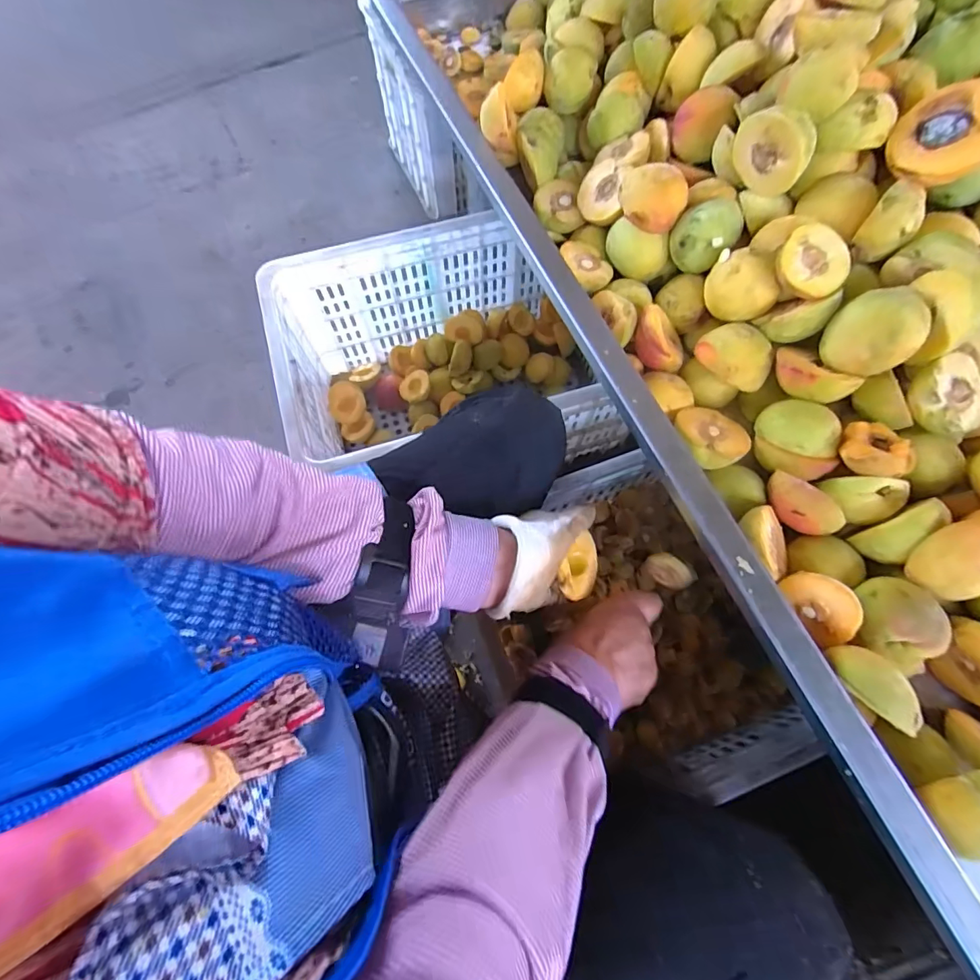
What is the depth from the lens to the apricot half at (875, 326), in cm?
36.3
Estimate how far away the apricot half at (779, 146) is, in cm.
39.6
